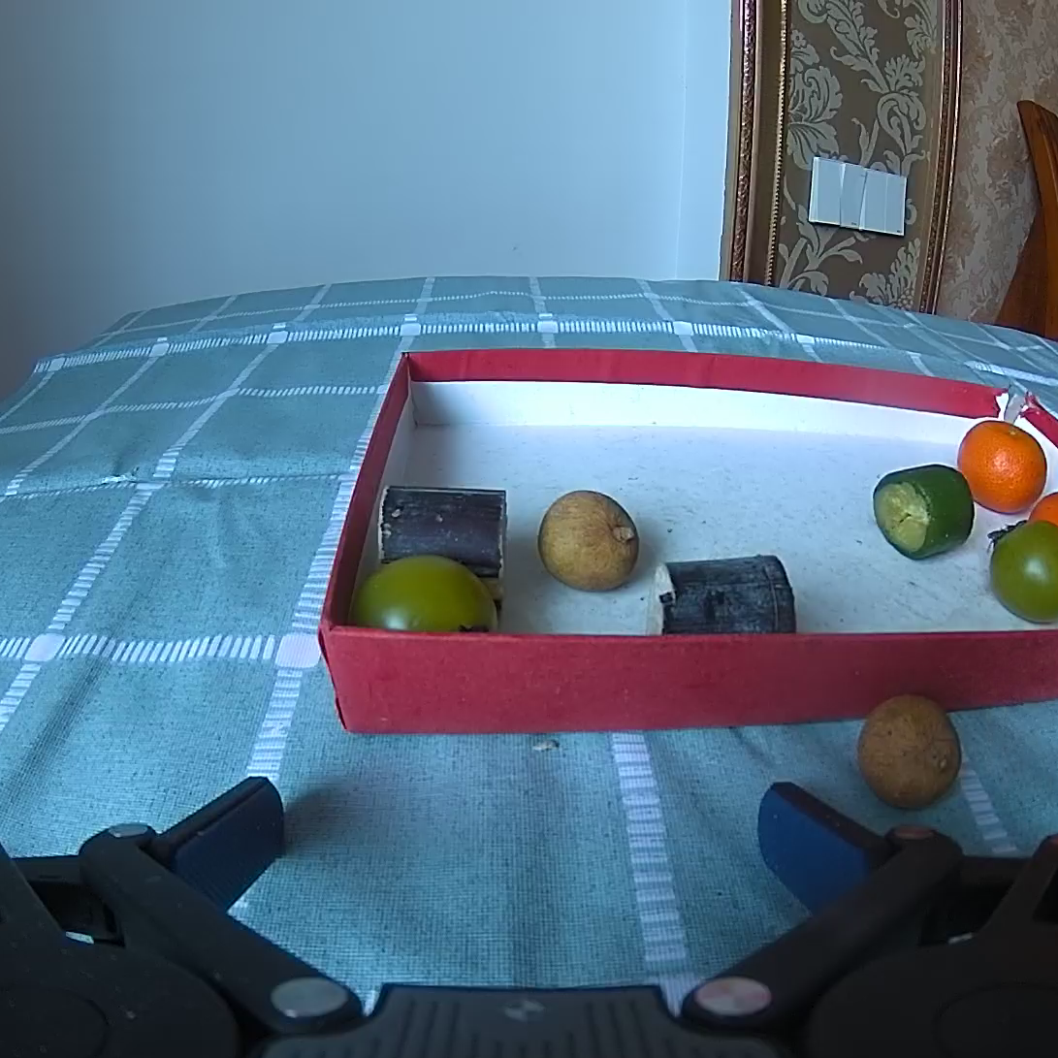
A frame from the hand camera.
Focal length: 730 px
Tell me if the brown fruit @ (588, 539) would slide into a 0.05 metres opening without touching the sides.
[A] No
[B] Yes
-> B
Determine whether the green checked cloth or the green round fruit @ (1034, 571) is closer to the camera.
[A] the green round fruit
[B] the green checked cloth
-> A
